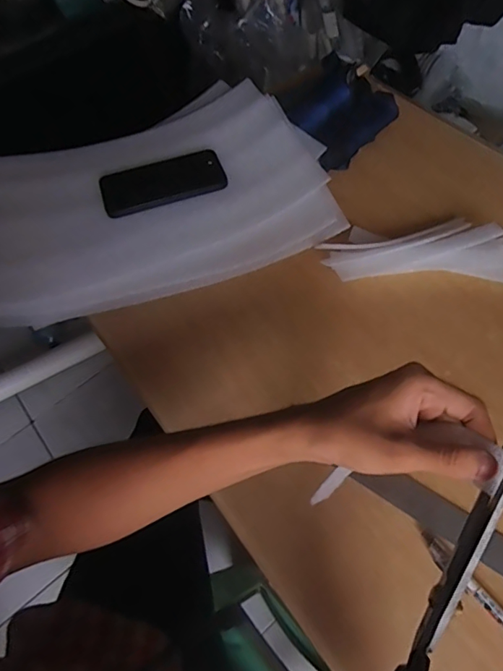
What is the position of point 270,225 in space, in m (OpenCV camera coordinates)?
(0.024, -0.133, 0.567)

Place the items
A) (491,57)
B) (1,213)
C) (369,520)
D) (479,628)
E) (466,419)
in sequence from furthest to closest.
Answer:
(491,57) → (1,213) → (369,520) → (479,628) → (466,419)

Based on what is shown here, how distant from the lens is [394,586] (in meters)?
0.398

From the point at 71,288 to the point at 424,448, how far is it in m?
0.417

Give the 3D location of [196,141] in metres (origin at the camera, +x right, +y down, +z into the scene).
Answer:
(-0.076, -0.273, 0.661)

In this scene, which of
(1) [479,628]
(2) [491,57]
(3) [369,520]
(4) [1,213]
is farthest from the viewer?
(2) [491,57]

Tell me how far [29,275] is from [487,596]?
54.5 centimetres

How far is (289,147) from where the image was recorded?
0.603m

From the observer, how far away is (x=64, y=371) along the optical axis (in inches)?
54.85

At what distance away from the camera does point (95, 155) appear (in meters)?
0.657

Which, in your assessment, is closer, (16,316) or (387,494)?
(387,494)

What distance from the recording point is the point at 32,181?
2.054ft

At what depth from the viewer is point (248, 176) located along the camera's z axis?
24.02 inches

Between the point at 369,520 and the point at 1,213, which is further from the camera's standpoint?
the point at 1,213

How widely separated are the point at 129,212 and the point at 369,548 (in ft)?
1.510

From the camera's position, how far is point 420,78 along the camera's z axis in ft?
3.978

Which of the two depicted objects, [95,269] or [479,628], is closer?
[479,628]

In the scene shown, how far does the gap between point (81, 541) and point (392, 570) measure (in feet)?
0.828

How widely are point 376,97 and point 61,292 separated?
494mm

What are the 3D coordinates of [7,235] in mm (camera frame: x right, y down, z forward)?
(-282, -118, 573)

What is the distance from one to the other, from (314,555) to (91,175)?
0.528 meters

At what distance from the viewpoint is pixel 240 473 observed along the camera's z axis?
342 mm

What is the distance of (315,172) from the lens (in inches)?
22.78
